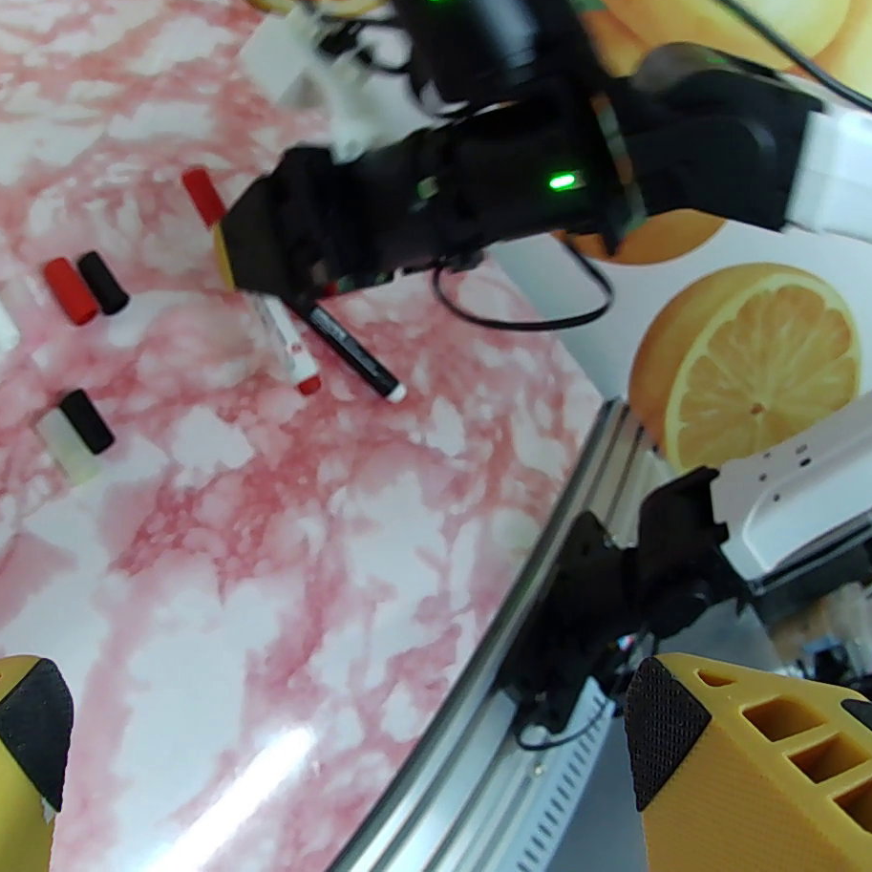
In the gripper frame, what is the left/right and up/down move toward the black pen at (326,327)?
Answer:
0.8 centimeters right and 7.6 centimeters down
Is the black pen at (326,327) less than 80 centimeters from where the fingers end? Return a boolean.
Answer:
true
